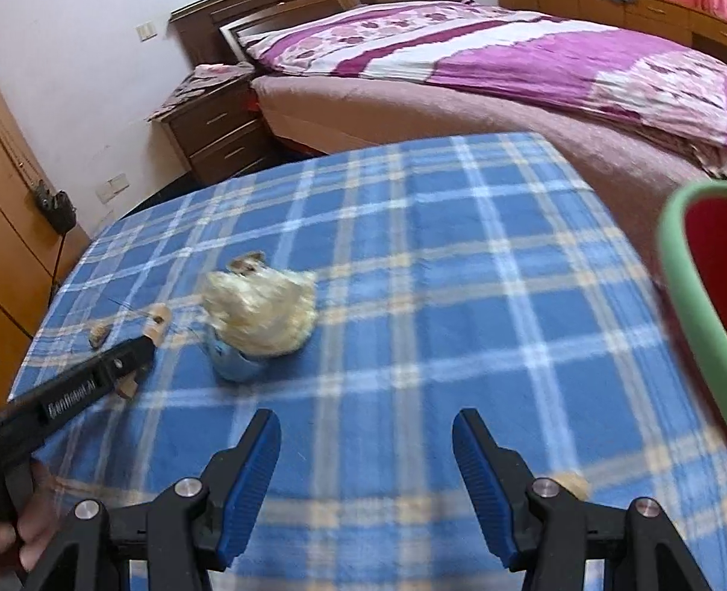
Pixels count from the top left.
Of the two, the stick located at (159, 320) and the spot at (94, 418), the farther is the stick located at (159, 320).
The distance of the stick located at (159, 320) from the spot at (564, 216) is about 31 centimeters.
Depth-wise, of the spot at (414, 125) and the spot at (91, 175), the nearer is the spot at (414, 125).
